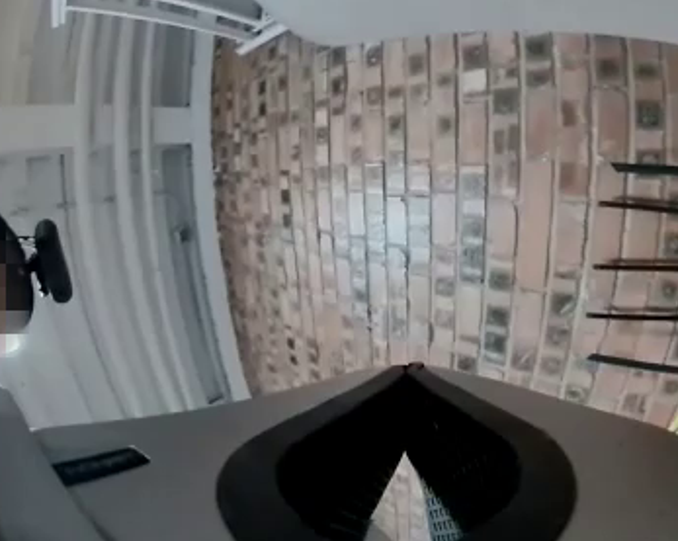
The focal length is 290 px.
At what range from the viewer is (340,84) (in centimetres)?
77.4

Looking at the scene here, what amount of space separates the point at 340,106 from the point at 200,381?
253.9cm

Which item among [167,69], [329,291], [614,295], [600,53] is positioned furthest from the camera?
[167,69]

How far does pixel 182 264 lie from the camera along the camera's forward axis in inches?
87.78

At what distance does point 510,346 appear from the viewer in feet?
2.079

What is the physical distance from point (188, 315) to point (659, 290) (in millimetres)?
2692

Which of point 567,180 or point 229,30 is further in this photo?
point 229,30

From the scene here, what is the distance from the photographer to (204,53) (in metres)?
1.353

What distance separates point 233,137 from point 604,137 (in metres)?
1.382

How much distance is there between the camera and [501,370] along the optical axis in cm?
67.0

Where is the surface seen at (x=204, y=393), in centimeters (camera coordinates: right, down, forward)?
(-119.2, 108.0, 255.3)

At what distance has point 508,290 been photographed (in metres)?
0.601

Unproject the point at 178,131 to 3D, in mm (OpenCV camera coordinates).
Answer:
(-970, -764, 1575)

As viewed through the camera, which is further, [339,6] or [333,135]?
[333,135]

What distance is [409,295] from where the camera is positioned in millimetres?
810

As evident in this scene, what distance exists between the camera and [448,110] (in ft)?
1.887

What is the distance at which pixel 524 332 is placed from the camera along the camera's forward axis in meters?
0.601

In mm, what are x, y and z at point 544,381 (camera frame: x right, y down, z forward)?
(473, 289, 594)

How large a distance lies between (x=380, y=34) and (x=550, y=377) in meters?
0.766

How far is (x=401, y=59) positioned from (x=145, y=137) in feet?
4.799

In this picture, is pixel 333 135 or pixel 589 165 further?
pixel 333 135

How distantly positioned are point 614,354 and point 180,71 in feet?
8.637

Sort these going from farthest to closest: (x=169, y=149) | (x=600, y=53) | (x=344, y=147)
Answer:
(x=169, y=149) → (x=344, y=147) → (x=600, y=53)
